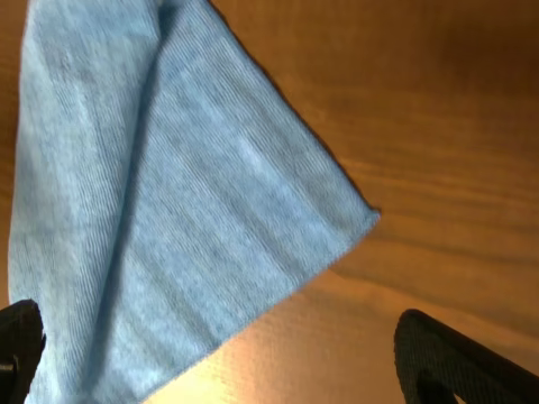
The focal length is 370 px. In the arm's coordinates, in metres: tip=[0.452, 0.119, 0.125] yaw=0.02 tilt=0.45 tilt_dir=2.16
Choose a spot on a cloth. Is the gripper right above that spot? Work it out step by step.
Cloth: at (189, 205)
Spot straight below the gripper: (273, 247)
Offset right in the picture ≈ -0.054 m
Offset up in the picture ≈ 0.024 m
Picture right, in the arm's axes = (cos(yaw), sin(yaw)) = (cos(0.02), sin(0.02)) = (1.000, 0.020)
Picture up, in the arm's axes = (-sin(yaw), cos(yaw)) = (-0.020, 1.000)
Move = offset right × picture right + offset up × picture up = -0.054 × (1.000, 0.020) + 0.024 × (-0.020, 1.000) = (-0.054, 0.023) m
New position = tip + move = (0.452, 0.119) + (-0.054, 0.023) = (0.398, 0.142) m
Length of the move = √((-0.054)² + 0.023²) = 0.059 m
Lined up (within 0.02 m)? 0.059 ≥ 0.02, so no
